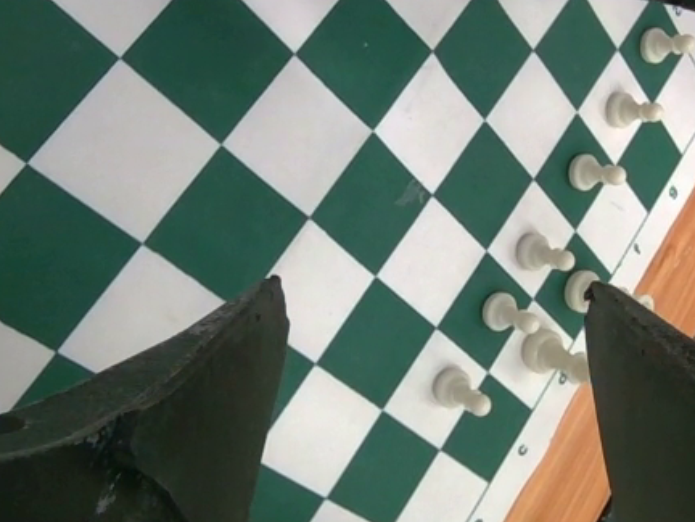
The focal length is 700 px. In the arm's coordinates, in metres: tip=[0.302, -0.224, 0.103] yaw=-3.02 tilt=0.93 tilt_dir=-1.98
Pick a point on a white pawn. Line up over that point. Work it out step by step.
White pawn: at (456, 393)
Where the gripper would land: (271, 236)
Error right in the picture ≈ 0.072 m
Error up in the picture ≈ -0.067 m
Picture right, in the arm's axes = (cos(yaw), sin(yaw)) = (cos(-3.02), sin(-3.02)) = (-0.993, -0.121)
Picture up, in the arm's axes = (-sin(yaw), cos(yaw)) = (0.121, -0.993)
Move = error right × picture right + error up × picture up = 0.072 × (-0.993, -0.121) + (-0.067) × (0.121, -0.993) = (-0.080, 0.058) m
Target = tip + move = (0.302, -0.224) + (-0.080, 0.058) = (0.222, -0.166) m
Distance to move = √((-0.080)² + 0.058²) = 0.099 m
Lined up before the move (within 0.02 m)? 0.099 ≥ 0.02, so no
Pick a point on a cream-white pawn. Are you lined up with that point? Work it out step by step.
Cream-white pawn: at (502, 316)
Where the gripper would land: (271, 236)
Error right in the picture ≈ 0.095 m
Error up in the picture ≈ -0.040 m
Picture right, in the arm's axes = (cos(yaw), sin(yaw)) = (cos(-3.02), sin(-3.02)) = (-0.993, -0.121)
Picture up, in the arm's axes = (-sin(yaw), cos(yaw)) = (0.121, -0.993)
Move = error right × picture right + error up × picture up = 0.095 × (-0.993, -0.121) + (-0.040) × (0.121, -0.993) = (-0.099, 0.028) m
Target = tip + move = (0.302, -0.224) + (-0.099, 0.028) = (0.203, -0.196) m
Distance to move = √((-0.099)² + 0.028²) = 0.103 m
Lined up (within 0.02 m)? 0.103 ≥ 0.02, so no
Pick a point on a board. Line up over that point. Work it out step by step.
Board: at (152, 66)
Where the gripper would land: (271, 236)
Error right in the picture ≈ -0.036 m
Error up in the picture ≈ 0.052 m
Picture right, in the arm's axes = (cos(yaw), sin(yaw)) = (cos(-3.02), sin(-3.02)) = (-0.993, -0.121)
Picture up, in the arm's axes = (-sin(yaw), cos(yaw)) = (0.121, -0.993)
Move = error right × picture right + error up × picture up = -0.036 × (-0.993, -0.121) + 0.052 × (0.121, -0.993) = (0.042, -0.047) m
Target = tip + move = (0.302, -0.224) + (0.042, -0.047) = (0.344, -0.271) m
Distance to move = √(0.042² + (-0.047)²) = 0.063 m
Lined up before the move (within 0.02 m)? 0.063 ≥ 0.02, so no
